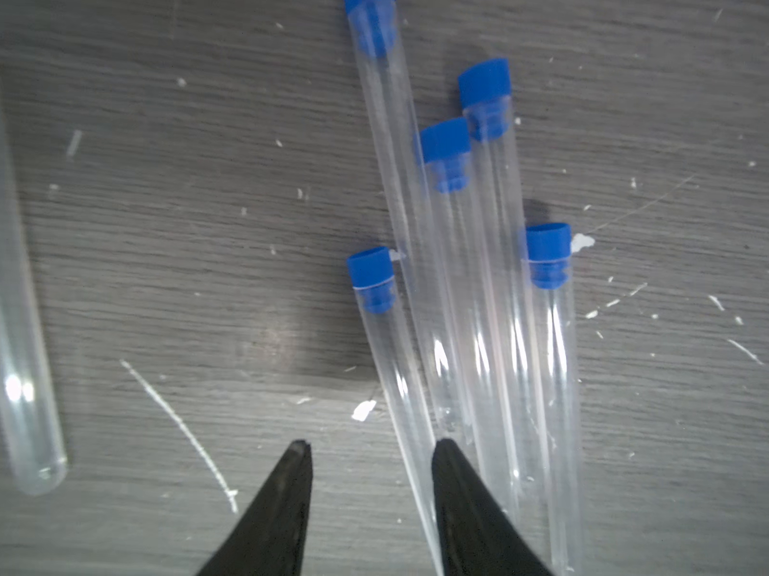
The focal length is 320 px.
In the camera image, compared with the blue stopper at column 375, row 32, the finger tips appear lower.
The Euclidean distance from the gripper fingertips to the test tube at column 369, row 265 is 0.057 m.
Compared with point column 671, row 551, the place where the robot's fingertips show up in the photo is higher.
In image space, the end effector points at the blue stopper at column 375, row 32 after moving up.
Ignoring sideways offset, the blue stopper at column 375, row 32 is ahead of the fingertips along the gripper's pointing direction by 0.058 m.
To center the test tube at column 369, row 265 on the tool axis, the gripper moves 0.002 m right and 0.042 m up.
